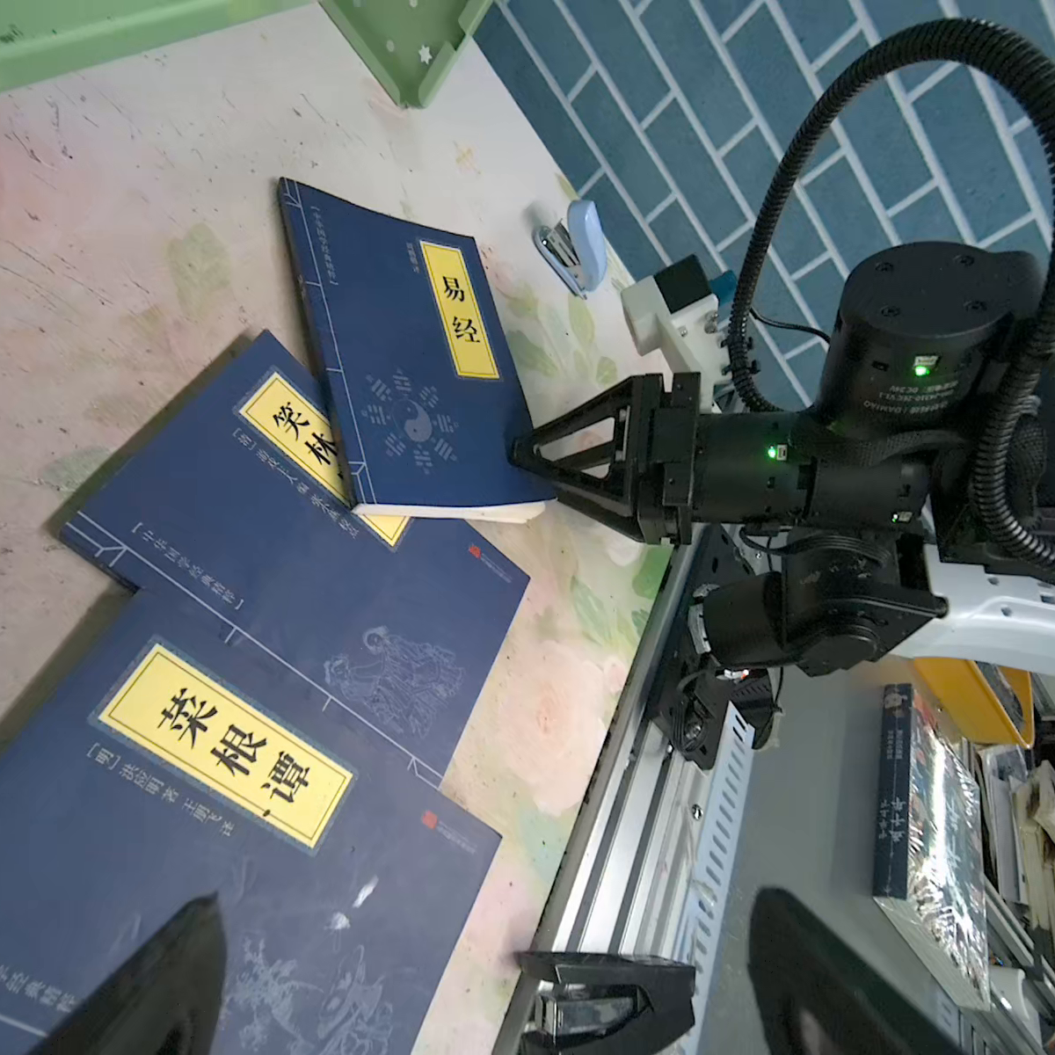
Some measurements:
> Suppose the light blue stapler and the shelved book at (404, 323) swapped spots. In the image, which side of the light blue stapler would the shelved book then be on: left or right?
Right
> If x runs from the photo's left edge rightward, is the light blue stapler's x minus the shelved book's x negative?
No
